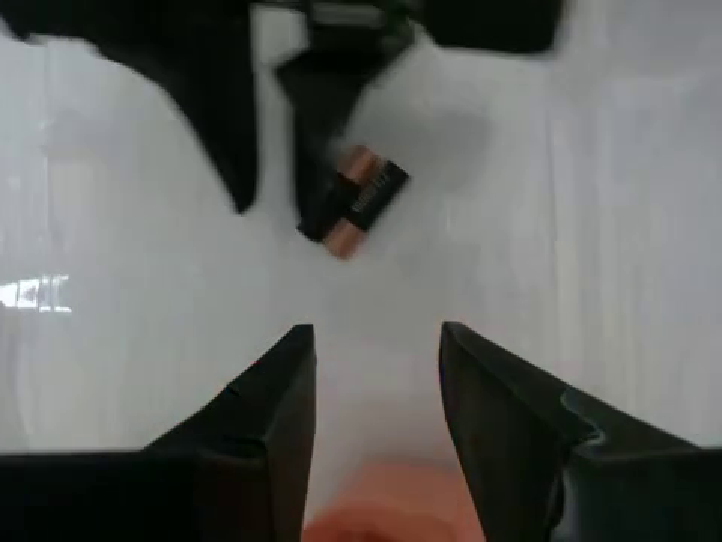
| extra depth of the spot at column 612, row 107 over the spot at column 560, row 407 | 15 cm |
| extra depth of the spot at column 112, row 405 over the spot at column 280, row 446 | 19 cm |
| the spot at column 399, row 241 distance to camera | 23 cm |
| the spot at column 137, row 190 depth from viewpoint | 25 cm |
